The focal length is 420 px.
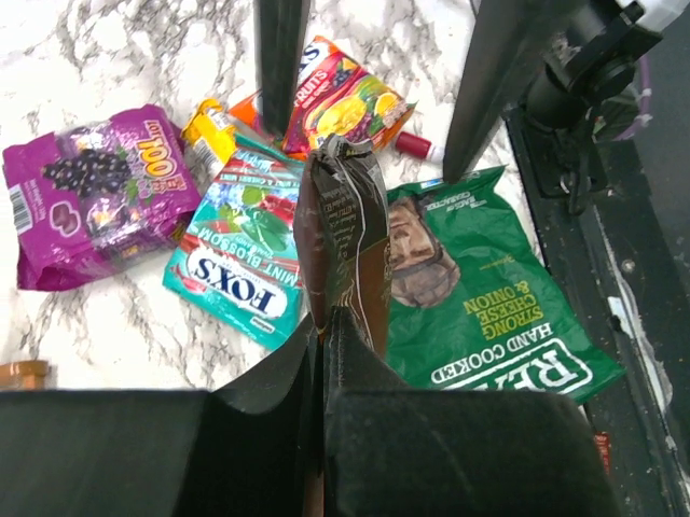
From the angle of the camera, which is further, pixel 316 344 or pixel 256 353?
pixel 256 353

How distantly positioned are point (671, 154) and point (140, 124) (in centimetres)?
54.0

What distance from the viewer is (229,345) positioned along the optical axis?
392 mm

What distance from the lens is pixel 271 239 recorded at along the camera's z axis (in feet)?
1.25

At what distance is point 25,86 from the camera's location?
475 mm

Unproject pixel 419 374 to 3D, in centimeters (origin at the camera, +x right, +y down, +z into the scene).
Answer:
(5.9, 9.2, 35.3)

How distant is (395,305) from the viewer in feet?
1.22

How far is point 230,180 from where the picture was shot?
1.259 ft

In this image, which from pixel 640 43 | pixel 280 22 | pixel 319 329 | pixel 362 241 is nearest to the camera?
pixel 280 22

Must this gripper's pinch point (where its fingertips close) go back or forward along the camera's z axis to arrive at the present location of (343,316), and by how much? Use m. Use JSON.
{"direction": "back", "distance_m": 0.018}

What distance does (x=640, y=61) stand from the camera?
1.550ft

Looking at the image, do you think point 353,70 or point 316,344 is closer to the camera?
point 316,344

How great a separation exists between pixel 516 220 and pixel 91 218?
39.0 cm

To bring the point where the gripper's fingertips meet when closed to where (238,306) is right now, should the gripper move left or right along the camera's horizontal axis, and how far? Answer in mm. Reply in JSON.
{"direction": "left", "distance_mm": 93}

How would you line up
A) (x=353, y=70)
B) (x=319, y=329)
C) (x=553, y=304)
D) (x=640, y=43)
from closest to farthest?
(x=319, y=329) < (x=640, y=43) < (x=553, y=304) < (x=353, y=70)

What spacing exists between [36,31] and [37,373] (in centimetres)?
40.7

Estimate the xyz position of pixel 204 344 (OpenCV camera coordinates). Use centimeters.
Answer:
(-13.5, 7.4, 39.3)

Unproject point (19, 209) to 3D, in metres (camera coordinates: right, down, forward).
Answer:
(-0.294, -0.049, 0.373)

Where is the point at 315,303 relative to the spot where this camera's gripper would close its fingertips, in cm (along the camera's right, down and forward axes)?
(-0.4, -0.6, -1.4)

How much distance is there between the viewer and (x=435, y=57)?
0.48 metres

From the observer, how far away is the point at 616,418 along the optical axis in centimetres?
37.3

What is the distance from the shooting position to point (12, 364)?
351mm

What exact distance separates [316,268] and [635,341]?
38.2cm

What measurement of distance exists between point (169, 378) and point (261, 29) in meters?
0.36

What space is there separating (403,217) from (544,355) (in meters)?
0.18

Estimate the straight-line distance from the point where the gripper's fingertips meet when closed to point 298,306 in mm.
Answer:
239

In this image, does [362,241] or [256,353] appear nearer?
[362,241]
